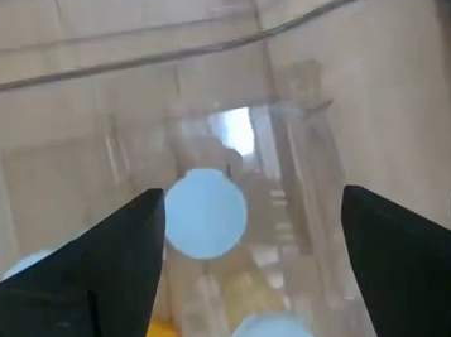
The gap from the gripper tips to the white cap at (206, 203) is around 0.8 inches.
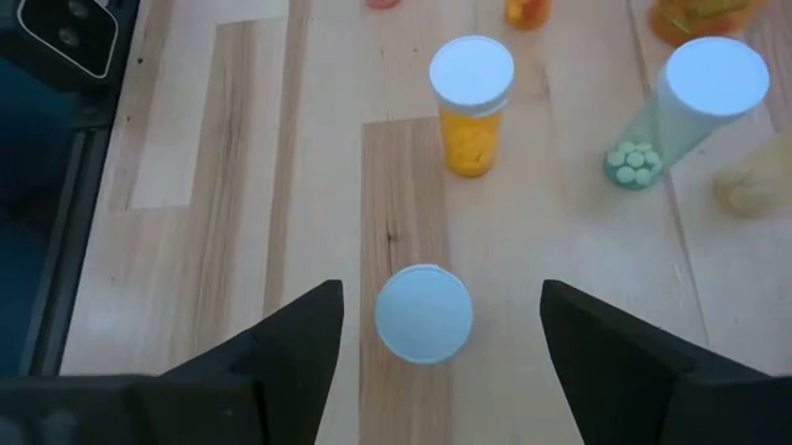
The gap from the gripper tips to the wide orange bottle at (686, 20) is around 6.7 inches.
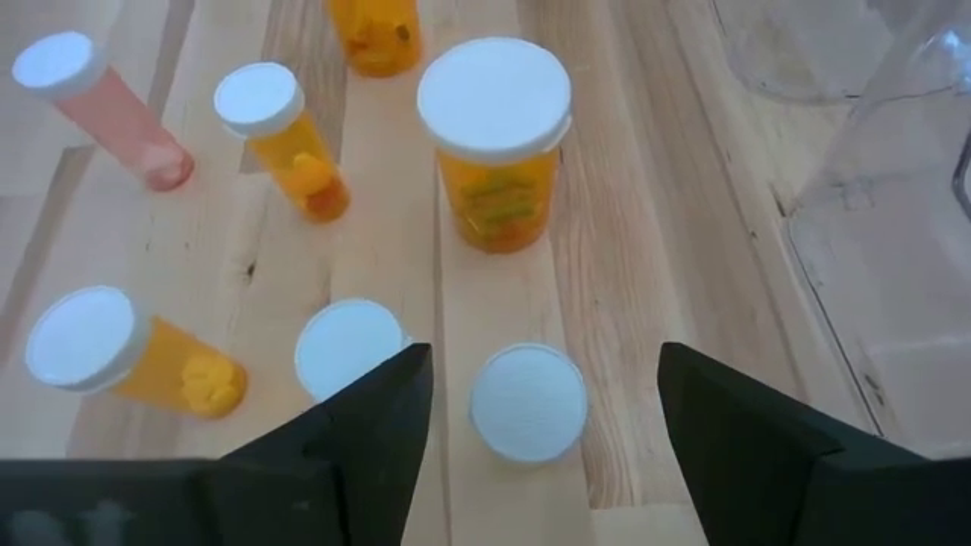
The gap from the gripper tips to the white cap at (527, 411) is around 0.5 inches.
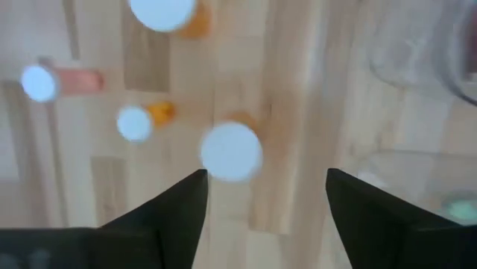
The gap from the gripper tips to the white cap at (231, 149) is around 2.8 inches.
